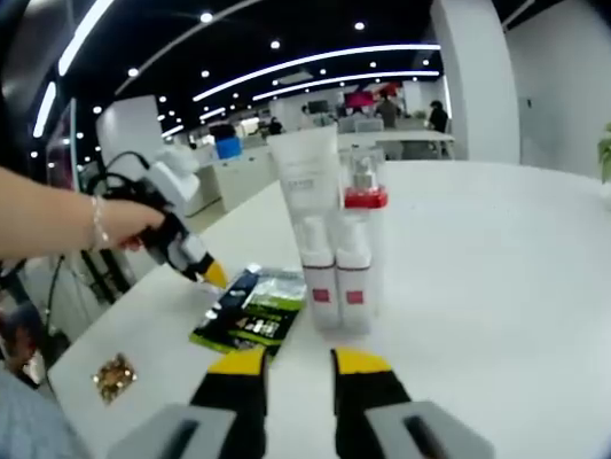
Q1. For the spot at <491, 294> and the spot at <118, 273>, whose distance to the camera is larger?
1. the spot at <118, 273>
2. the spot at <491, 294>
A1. 1. the spot at <118, 273>

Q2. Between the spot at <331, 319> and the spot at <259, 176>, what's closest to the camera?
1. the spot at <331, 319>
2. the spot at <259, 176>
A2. 1. the spot at <331, 319>

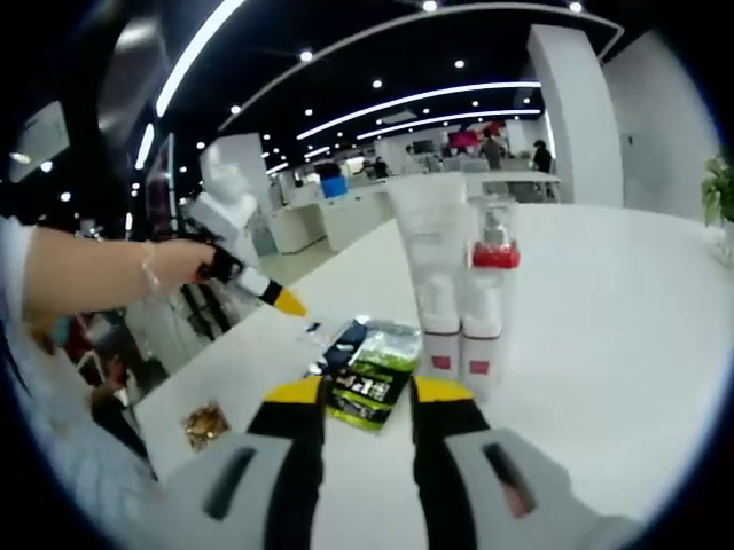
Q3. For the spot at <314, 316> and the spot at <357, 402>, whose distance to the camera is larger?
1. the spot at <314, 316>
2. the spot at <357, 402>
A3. 1. the spot at <314, 316>

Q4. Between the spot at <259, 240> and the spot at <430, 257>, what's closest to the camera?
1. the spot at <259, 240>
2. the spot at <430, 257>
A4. 2. the spot at <430, 257>

